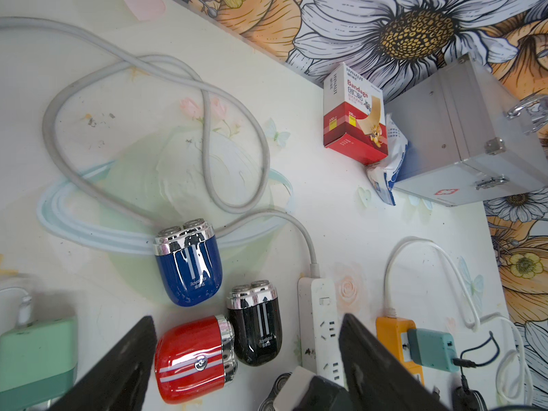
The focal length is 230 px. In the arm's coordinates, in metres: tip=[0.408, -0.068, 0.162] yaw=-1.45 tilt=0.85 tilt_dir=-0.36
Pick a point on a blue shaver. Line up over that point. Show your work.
Blue shaver: at (190, 273)
Where the gripper would land: (184, 295)
Gap right in the picture ≈ 0.003 m
Gap up in the picture ≈ 0.017 m
Picture right, in the arm's axes = (cos(yaw), sin(yaw)) = (cos(-1.45), sin(-1.45)) = (0.121, -0.993)
Picture up, in the arm's axes = (-sin(yaw), cos(yaw)) = (0.993, 0.121)
Move = gap right × picture right + gap up × picture up = 0.003 × (0.121, -0.993) + 0.017 × (0.993, 0.121) = (0.017, -0.001) m
Goal = tip + move = (0.408, -0.068) + (0.017, -0.001) = (0.425, -0.069) m
Distance to move = √(0.017² + (-0.001)²) = 0.017 m
Lined up already (within 0.02 m)? 0.017 < 0.02, so yes
